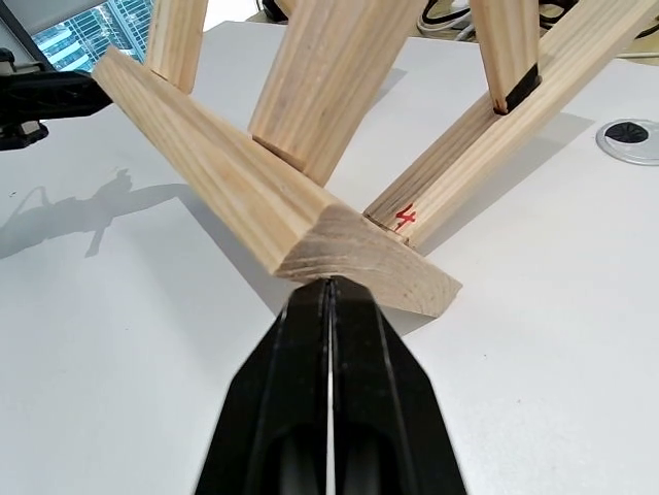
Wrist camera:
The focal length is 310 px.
How far is point (120, 286) beyond point (450, 355) as seen from the camera?
=> Taking point (450, 355) as the reference, point (120, 286) is farther away by 3.6 inches.
Looking at this photo, what's the depth of point (96, 253)?
=> The distance between the camera and point (96, 253) comes out to 11.7 inches.
Of point (195, 244) and point (230, 137), which has the smaller depth?
=> Out of point (195, 244) and point (230, 137), closest to the camera is point (230, 137).
How far away does point (335, 240) sit from the point where this was shot?
=> Measured from the camera, point (335, 240) is 3.6 inches away.
What depth does the camera see point (213, 376) at?
=> Point (213, 376) appears at a camera distance of 7.7 inches.
What's the as-the-crow-flies distance from point (230, 137) to point (335, 240)?
=> A string stretched from point (230, 137) to point (335, 240) would measure 2.0 inches.
